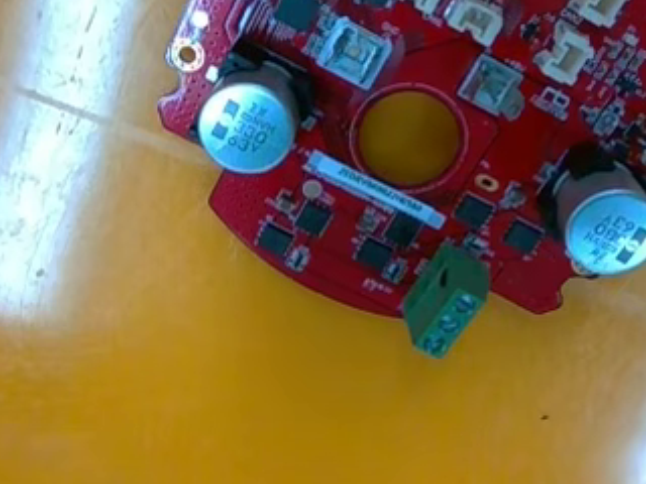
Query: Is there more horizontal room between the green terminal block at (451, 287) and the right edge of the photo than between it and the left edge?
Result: No.
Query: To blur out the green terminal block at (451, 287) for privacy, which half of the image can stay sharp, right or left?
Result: Left.
